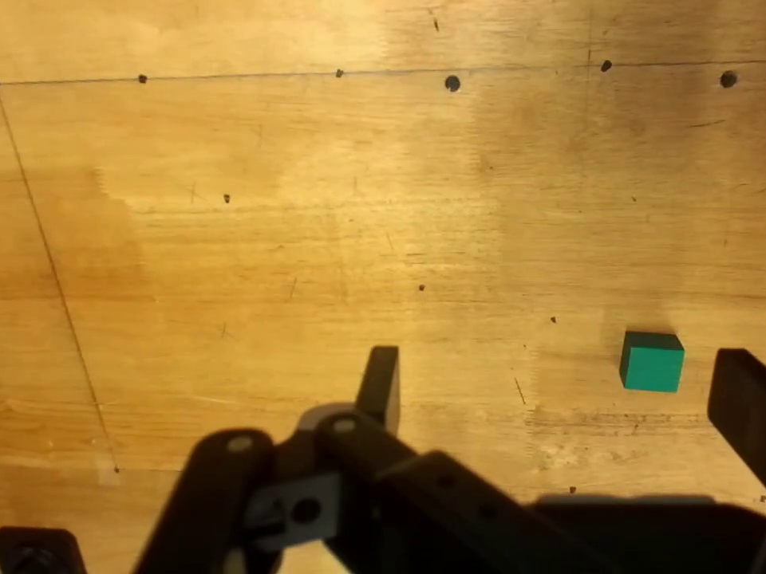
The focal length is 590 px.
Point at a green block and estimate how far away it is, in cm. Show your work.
Location: (653, 349)
Edges: (621, 359), (682, 364)
Size in the image = sqrt((682 - 621)^2 + (364 - 359)^2) = 61 px
True size: about 3.8 cm
Depth = focal length * true size / size in the image = 590 * 3.8 / 61 = 36.8 cm
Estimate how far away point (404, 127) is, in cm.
36.5
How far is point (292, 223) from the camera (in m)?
0.40
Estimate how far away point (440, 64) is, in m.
0.35
